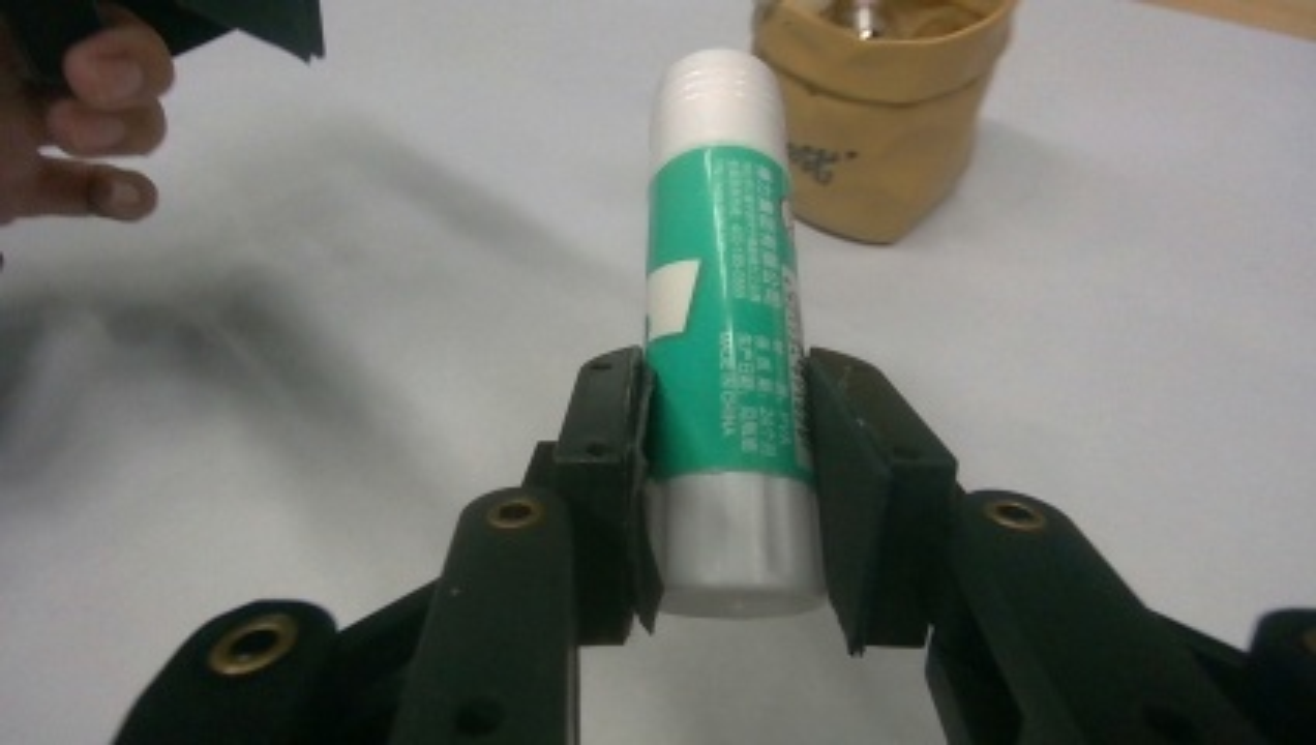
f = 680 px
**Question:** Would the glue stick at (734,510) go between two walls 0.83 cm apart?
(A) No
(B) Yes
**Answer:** A

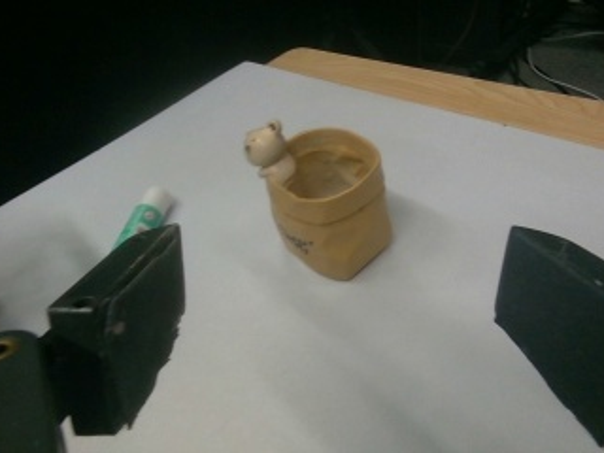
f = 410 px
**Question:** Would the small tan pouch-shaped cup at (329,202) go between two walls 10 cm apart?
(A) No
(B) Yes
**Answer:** B

